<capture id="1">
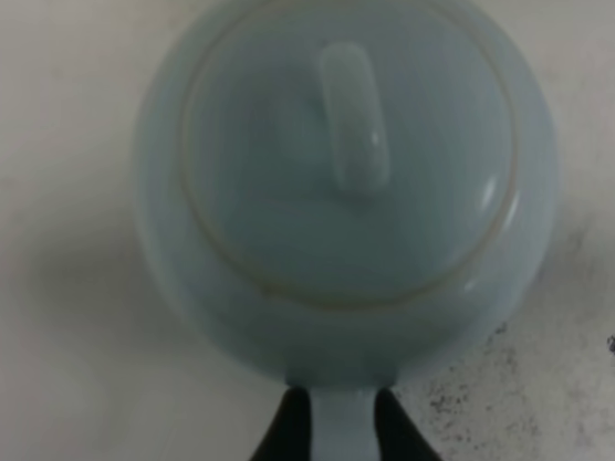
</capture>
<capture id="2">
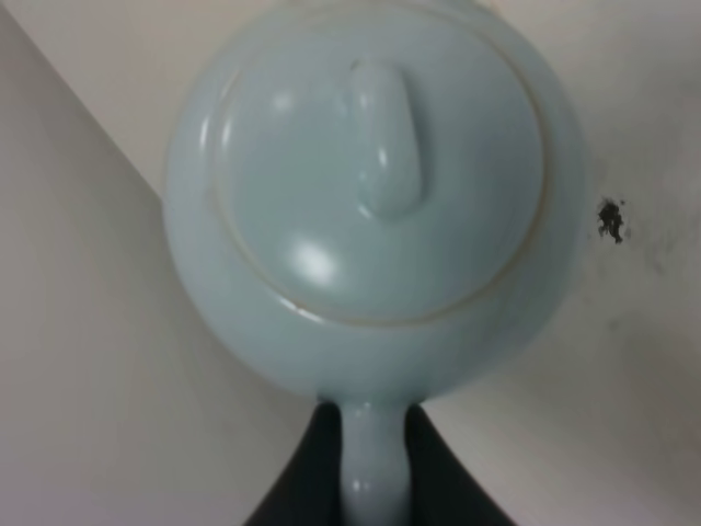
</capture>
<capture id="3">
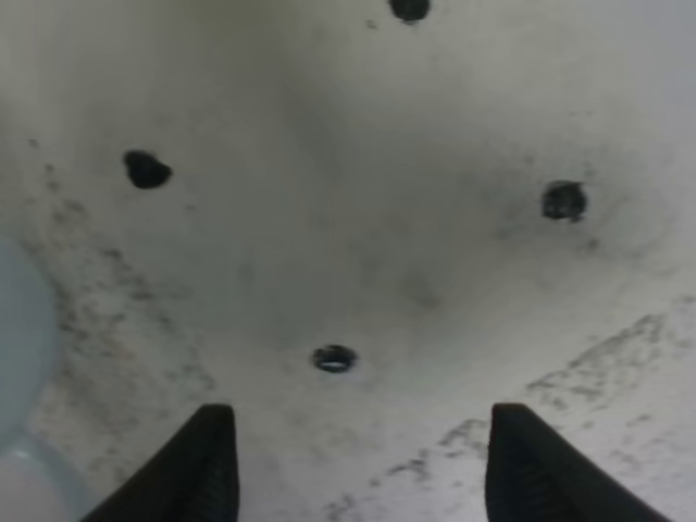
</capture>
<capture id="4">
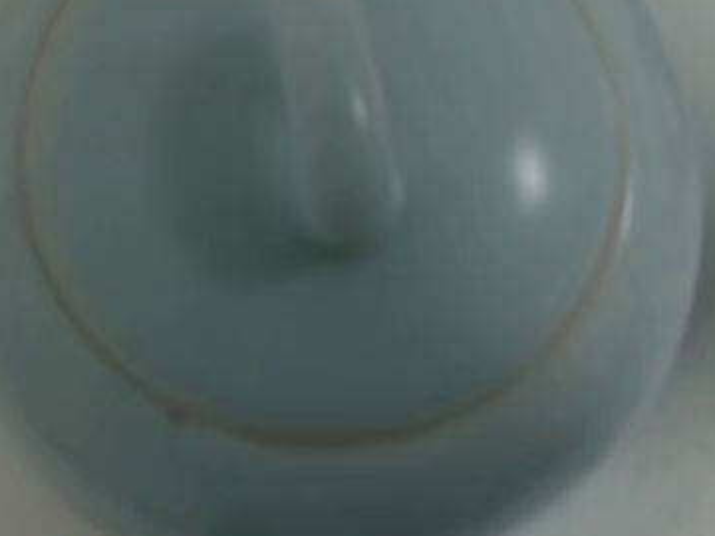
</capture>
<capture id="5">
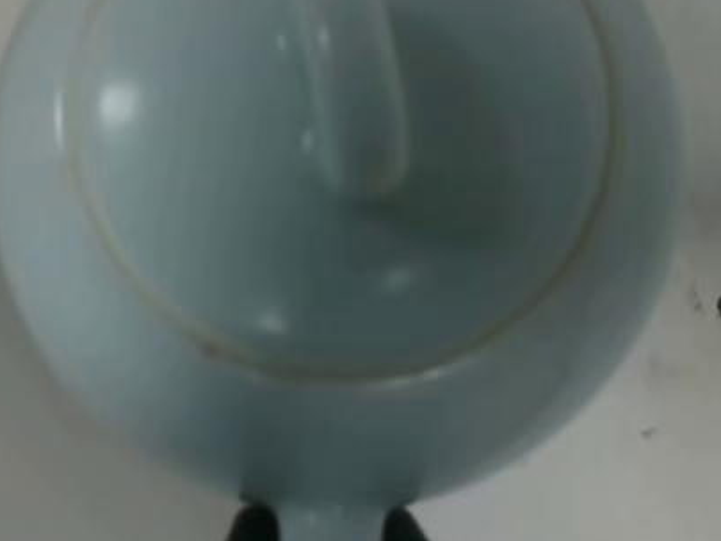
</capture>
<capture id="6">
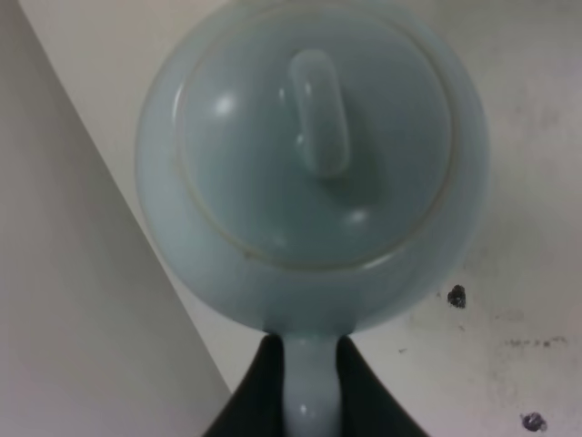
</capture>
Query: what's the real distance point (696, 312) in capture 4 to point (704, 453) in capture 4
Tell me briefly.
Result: About 2.0 cm apart.
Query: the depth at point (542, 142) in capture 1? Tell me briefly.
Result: Estimated at 17.3 cm.
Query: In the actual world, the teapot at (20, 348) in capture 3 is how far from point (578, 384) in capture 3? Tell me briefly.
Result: My estimate is 14.3 cm.
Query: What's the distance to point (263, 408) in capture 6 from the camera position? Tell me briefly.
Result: Around 9.1 cm.
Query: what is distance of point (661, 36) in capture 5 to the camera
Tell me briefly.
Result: I'd say 20.2 cm.
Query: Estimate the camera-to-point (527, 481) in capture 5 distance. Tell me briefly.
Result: I'd say 30.0 cm.
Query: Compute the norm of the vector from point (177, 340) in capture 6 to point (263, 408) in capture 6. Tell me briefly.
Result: Roughly 33.9 cm.
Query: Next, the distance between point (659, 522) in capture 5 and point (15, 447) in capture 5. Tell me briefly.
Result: About 22.0 cm, straight-line.
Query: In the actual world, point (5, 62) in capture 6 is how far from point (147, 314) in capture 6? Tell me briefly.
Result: approx 19.3 cm
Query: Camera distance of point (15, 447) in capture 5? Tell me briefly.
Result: Close to 37.7 cm.
